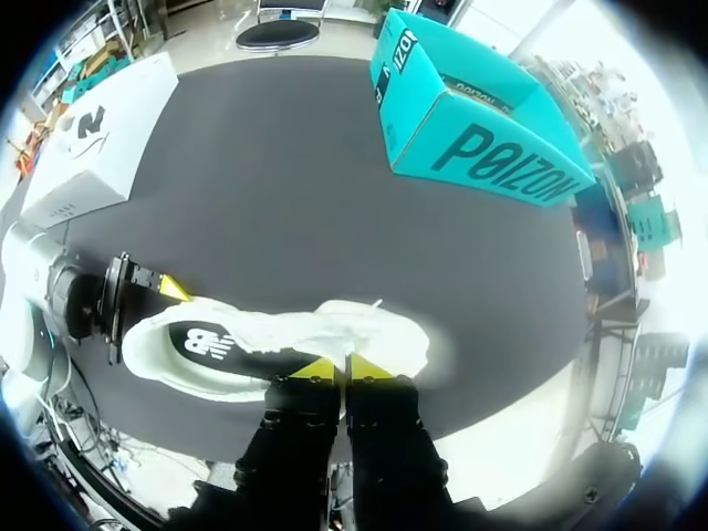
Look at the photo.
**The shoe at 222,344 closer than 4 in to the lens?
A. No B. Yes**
A. No

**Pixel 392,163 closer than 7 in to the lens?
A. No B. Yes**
A. No

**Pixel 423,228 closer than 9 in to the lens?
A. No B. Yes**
A. No

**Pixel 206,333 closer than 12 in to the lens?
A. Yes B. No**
A. Yes

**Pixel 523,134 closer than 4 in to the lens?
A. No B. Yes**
A. No

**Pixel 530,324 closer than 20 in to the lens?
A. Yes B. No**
A. Yes

